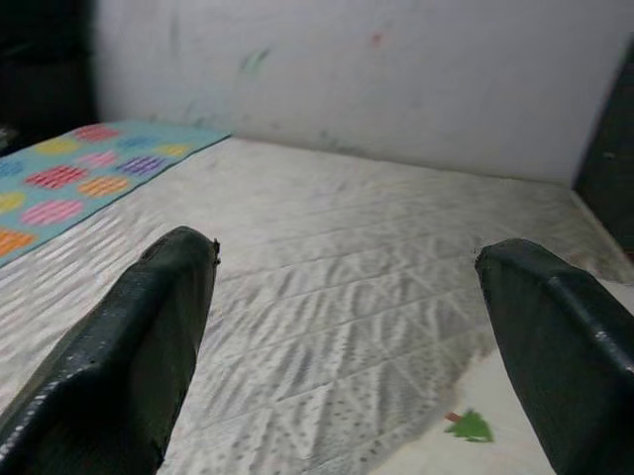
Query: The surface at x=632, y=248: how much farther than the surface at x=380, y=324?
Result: About 22 cm
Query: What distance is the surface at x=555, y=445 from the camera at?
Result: About 7 cm
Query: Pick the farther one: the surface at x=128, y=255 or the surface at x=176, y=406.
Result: The surface at x=128, y=255
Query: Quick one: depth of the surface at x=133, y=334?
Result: About 6 cm
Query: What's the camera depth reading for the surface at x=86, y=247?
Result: About 84 cm
